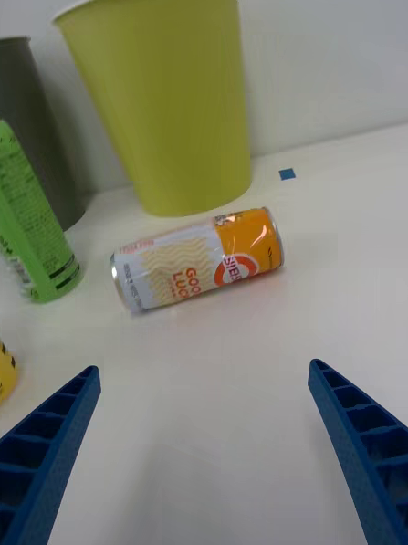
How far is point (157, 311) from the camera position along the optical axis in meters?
0.298

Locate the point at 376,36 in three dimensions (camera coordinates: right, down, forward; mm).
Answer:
(230, -316, 469)

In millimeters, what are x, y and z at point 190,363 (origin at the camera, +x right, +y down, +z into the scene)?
(-9, 62, 243)

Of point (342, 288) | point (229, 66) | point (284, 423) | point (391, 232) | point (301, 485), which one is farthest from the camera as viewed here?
point (229, 66)

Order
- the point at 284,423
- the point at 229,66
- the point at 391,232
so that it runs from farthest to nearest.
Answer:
the point at 229,66 → the point at 391,232 → the point at 284,423

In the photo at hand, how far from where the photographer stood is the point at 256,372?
22.4 cm

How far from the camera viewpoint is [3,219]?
0.297 metres

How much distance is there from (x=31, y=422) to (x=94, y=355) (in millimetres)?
162

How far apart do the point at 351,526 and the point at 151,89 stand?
0.369m

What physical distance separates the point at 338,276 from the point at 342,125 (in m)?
0.353

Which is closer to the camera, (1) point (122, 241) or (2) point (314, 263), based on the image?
(2) point (314, 263)

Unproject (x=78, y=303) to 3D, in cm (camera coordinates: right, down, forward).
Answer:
(-11.8, 2.9, 33.8)

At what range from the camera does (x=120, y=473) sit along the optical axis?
0.624ft

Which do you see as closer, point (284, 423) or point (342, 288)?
point (284, 423)

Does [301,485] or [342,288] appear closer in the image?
[301,485]

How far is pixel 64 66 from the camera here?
1.601 feet

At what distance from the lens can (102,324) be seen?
30.2 centimetres

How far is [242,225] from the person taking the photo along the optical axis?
0.281 metres

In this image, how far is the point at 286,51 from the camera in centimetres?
47.8

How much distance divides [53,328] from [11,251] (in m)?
0.077

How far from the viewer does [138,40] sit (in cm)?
32.3

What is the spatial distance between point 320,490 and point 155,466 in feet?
0.274

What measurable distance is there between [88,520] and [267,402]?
109 millimetres
